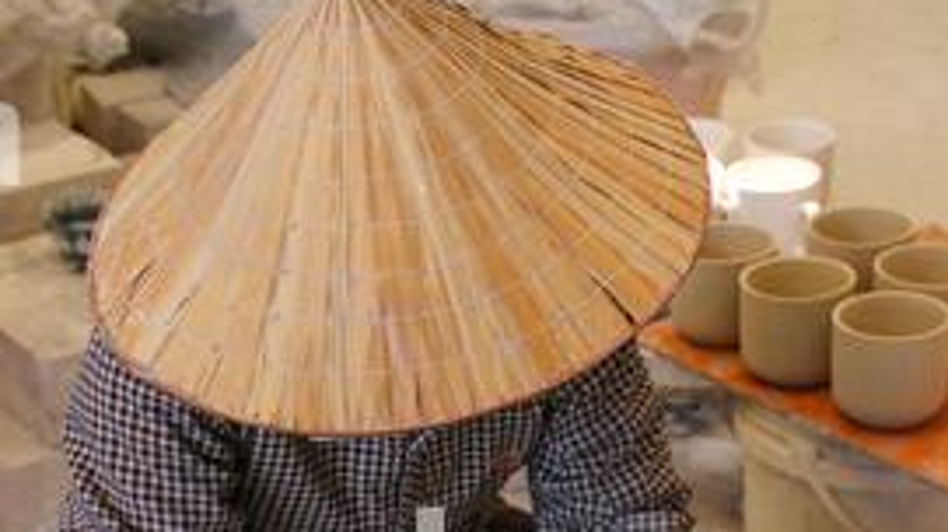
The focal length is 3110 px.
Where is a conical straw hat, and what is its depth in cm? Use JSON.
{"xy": [393, 222], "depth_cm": 199.6}
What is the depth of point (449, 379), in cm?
199.3
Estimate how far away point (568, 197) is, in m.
2.052
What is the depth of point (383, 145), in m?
2.007
